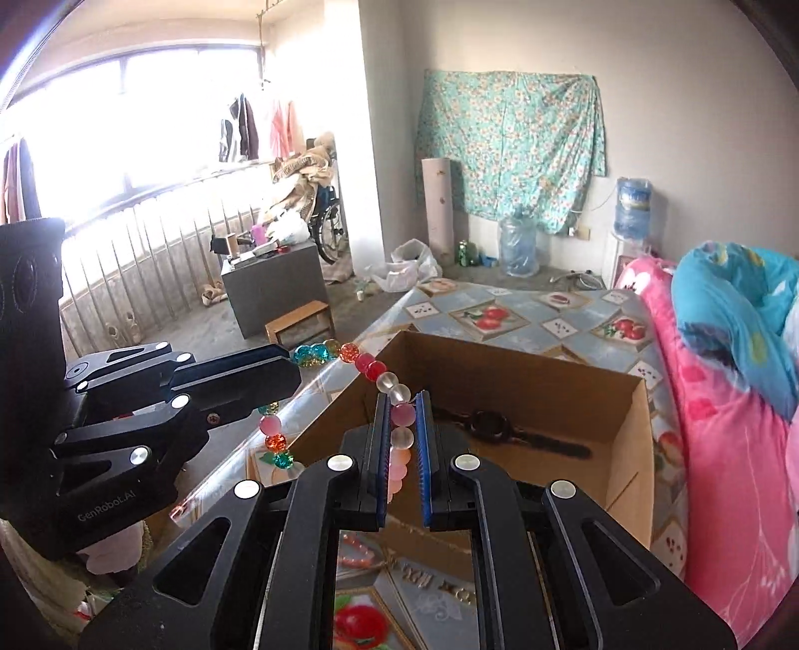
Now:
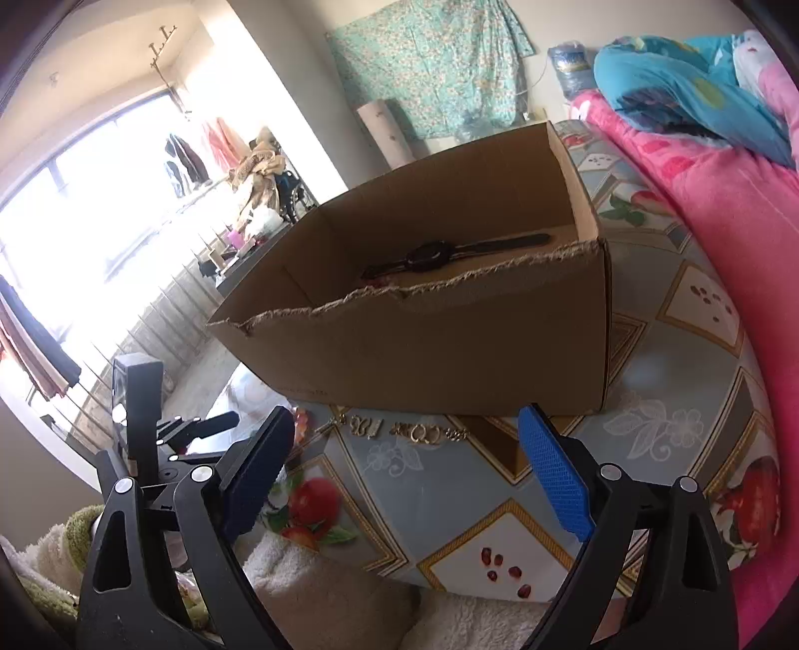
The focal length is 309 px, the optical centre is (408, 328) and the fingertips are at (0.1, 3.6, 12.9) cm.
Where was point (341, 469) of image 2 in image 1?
[391, 604]
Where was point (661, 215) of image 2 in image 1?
[673, 465]
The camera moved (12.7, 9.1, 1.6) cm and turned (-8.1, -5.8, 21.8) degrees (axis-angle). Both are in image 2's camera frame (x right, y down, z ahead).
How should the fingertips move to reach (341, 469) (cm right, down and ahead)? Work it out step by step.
Match in image 1: (391, 604)
Lens distortion: too large to triangulate
Depth by eye ~ 18.2 cm
Right of the camera ~ -4.3 cm
Down from the camera ~ 9.1 cm
From the fingertips = (right, down, depth) - fingertips = (-4.3, 9.1, 18.2) - (0.1, 3.6, 12.9) = (-4.4, 5.5, 5.3) cm
Would closing now pinch that exact spot? no
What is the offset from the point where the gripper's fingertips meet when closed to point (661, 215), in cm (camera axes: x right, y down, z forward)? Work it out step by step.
Match in image 1: (673, 465)
Lens distortion: too large to triangulate
Depth by eye ~ 17.4 cm
Right of the camera ~ 20.6 cm
Down from the camera ~ -9.2 cm
From the fingertips = (right, down, depth) - fingertips = (20.6, -9.2, 17.4) - (0.1, 3.6, 12.9) = (20.5, -12.8, 4.5) cm
Would closing now pinch that exact spot? no
